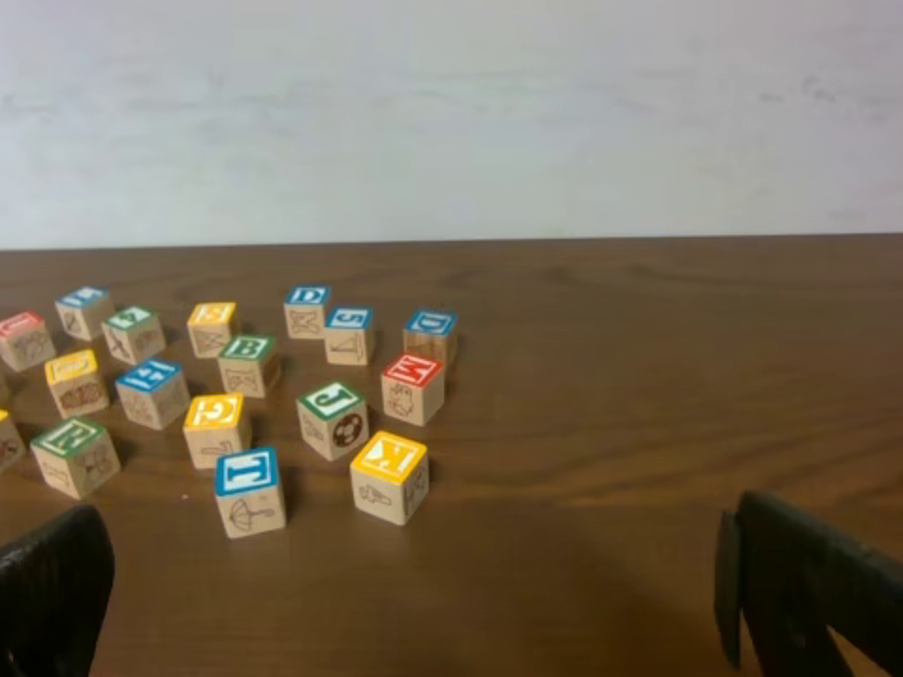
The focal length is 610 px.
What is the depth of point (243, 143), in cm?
57.8
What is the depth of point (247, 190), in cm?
60.2
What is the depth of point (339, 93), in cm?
54.9
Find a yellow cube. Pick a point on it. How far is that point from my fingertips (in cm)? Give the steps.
Where the fingertips would meet: pixel (406, 559), depth ≈ 9.5 cm
Yellow cube: pixel (388, 476), depth ≈ 29.8 cm
Forward = object depth − fingertip depth = 29.8 − 9.5 = 20.3 cm
Right of the fingertips ≈ -0.9 cm
Down from the fingertips ≈ 3.4 cm
Straight-line distance = √(forward² + right² + down²) = √(20.3² + (-0.9)² + 3.4²) = 20.6 cm
